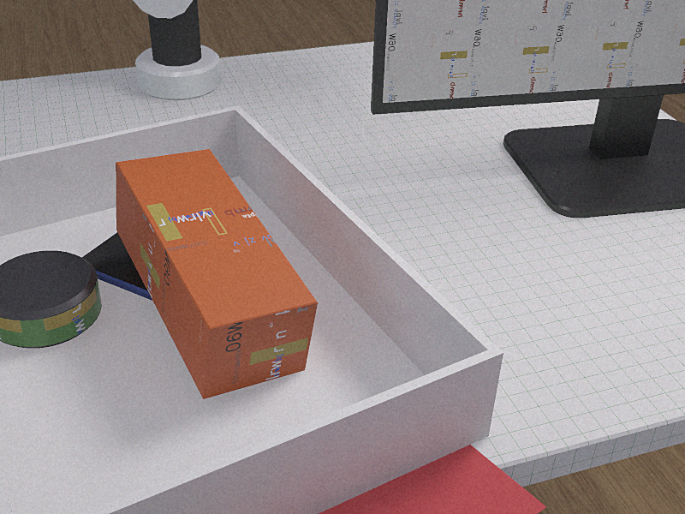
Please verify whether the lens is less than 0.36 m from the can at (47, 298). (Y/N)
N
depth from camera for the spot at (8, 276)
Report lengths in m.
0.641 m
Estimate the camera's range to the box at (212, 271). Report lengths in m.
0.579 m
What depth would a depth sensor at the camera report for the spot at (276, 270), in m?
0.591 m
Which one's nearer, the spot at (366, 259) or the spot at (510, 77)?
the spot at (366, 259)
